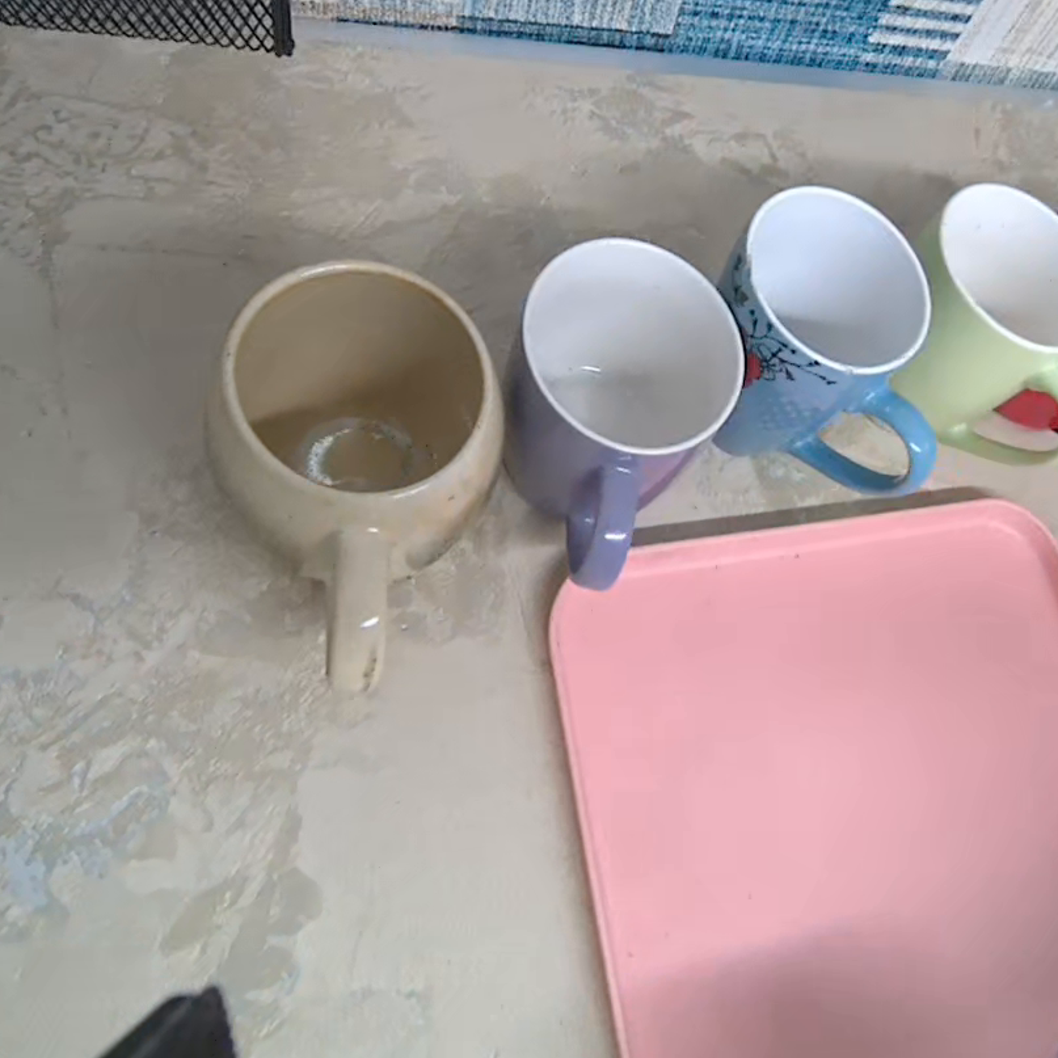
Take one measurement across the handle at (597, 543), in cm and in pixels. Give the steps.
Real size: about 4.4 cm
Opposite edges: (591, 588), (609, 461)
Apparent size = sqrt((609 - 591)^2 + (588 - 461)^2) = 128 px
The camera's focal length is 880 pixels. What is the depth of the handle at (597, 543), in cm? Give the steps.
Distance = focal length * real size / apparent size = 880 * 4.4 / 128 = 30.3 cm
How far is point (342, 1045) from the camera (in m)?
0.29
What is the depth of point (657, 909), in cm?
33.1
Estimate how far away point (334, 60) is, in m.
0.45
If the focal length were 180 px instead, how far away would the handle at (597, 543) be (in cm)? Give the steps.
Distance = focal length * real size / apparent size = 180 * 4.4 / 128 = 6.2 cm
